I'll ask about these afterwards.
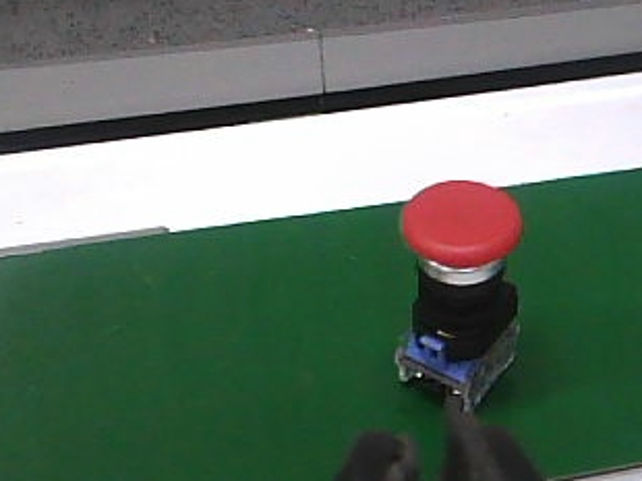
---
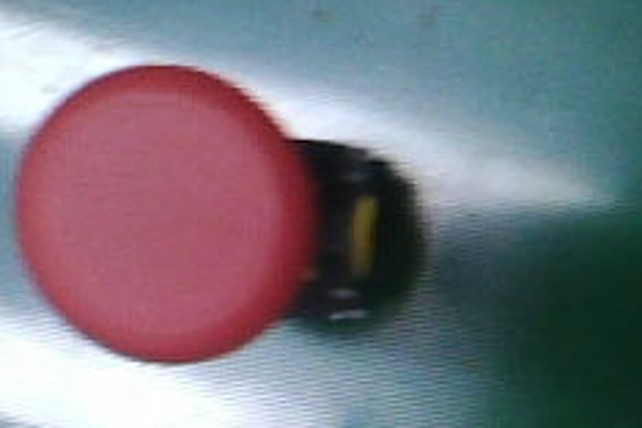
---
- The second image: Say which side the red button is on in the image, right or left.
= left
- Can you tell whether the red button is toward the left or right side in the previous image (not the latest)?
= right
